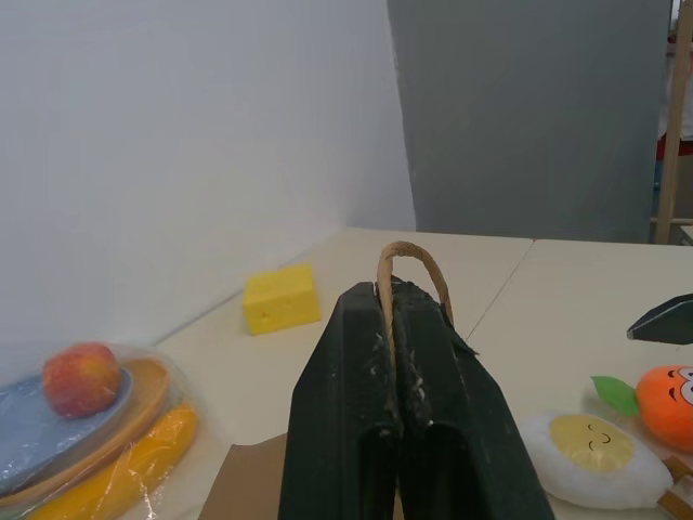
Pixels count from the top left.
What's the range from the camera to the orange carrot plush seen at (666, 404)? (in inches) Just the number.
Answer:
12
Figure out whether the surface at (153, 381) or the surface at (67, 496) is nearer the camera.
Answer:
surface at (67, 496)
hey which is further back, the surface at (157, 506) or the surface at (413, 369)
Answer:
surface at (157, 506)
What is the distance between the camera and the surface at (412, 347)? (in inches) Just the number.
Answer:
3
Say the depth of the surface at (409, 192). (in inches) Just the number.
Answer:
43
